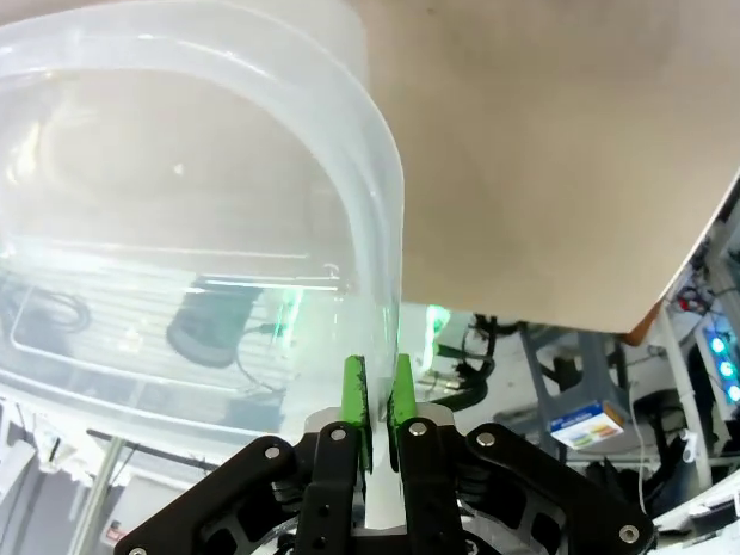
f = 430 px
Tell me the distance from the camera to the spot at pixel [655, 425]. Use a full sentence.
The spot at pixel [655, 425] appears at a camera distance of 1993 mm.
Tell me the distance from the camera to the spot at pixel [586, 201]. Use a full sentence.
The spot at pixel [586, 201] appears at a camera distance of 207 mm.
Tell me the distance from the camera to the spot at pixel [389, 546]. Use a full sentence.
The spot at pixel [389, 546] appears at a camera distance of 74 mm.
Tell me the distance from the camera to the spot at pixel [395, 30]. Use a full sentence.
The spot at pixel [395, 30] appears at a camera distance of 160 mm.
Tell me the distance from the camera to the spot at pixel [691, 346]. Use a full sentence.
The spot at pixel [691, 346] appears at a camera distance of 1495 mm.
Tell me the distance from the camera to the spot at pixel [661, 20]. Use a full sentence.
The spot at pixel [661, 20] appears at a camera distance of 132 mm.
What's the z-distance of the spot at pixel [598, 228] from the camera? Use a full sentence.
The spot at pixel [598, 228] lies at roughly 219 mm from the camera.
